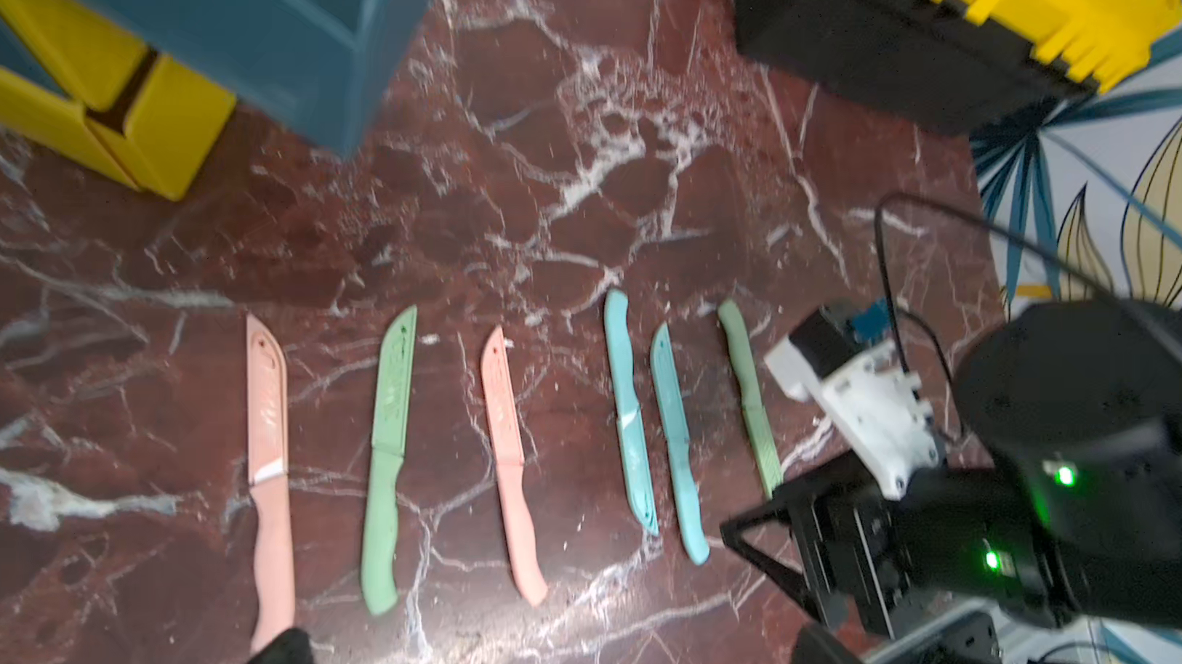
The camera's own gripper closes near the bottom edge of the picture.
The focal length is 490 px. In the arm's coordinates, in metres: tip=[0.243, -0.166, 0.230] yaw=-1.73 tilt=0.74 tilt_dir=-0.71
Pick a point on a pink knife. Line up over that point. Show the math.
Pink knife: pixel (504, 431)
Where the gripper would land: (392, 512)
Error right in the image ≈ 0.070 m
Error up in the image ≈ 0.046 m
Image right, in the arm's axes = (cos(yaw), sin(yaw)) = (cos(-1.73), sin(-1.73)) = (-0.159, -0.987)
Image up, in the arm's axes = (-sin(yaw), cos(yaw)) = (0.987, -0.159)
Move = error right × image right + error up × image up = 0.070 × (-0.159, -0.987) + 0.046 × (0.987, -0.159) = (0.034, -0.076) m
Target = tip + move = (0.243, -0.166) + (0.034, -0.076) = (0.277, -0.242) m
Distance to move = √(0.034² + (-0.076)²) = 0.083 m
Lined up to begin with (within 0.02 m)? 0.083 ≥ 0.02, so no
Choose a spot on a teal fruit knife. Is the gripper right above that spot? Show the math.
Teal fruit knife: pixel (664, 370)
Where the gripper would land: (392, 512)
Error right in the image ≈ 0.201 m
Error up in the image ≈ 0.090 m
Image right, in the arm's axes = (cos(yaw), sin(yaw)) = (cos(-1.73), sin(-1.73)) = (-0.159, -0.987)
Image up, in the arm's axes = (-sin(yaw), cos(yaw)) = (0.987, -0.159)
Move = error right × image right + error up × image up = 0.201 × (-0.159, -0.987) + 0.090 × (0.987, -0.159) = (0.057, -0.213) m
Target = tip + move = (0.243, -0.166) + (0.057, -0.213) = (0.300, -0.379) m
Distance to move = √(0.057² + (-0.213)²) = 0.220 m
Lined up (within 0.02 m)? 0.220 ≥ 0.02, so no
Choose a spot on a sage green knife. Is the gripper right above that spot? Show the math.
Sage green knife: pixel (398, 343)
Where the gripper would land: (392, 512)
Error right in the image ≈ 0.000 m
Error up in the image ≈ 0.096 m
Image right, in the arm's axes = (cos(yaw), sin(yaw)) = (cos(-1.73), sin(-1.73)) = (-0.159, -0.987)
Image up, in the arm's axes = (-sin(yaw), cos(yaw)) = (0.987, -0.159)
Move = error right × image right + error up × image up = 0.000 × (-0.159, -0.987) + 0.096 × (0.987, -0.159) = (0.095, -0.015) m
Target = tip + move = (0.243, -0.166) + (0.095, -0.015) = (0.338, -0.181) m
Distance to move = √(0.095² + (-0.015)²) = 0.096 m
Lined up (within 0.02 m)? 0.096 ≥ 0.02, so no
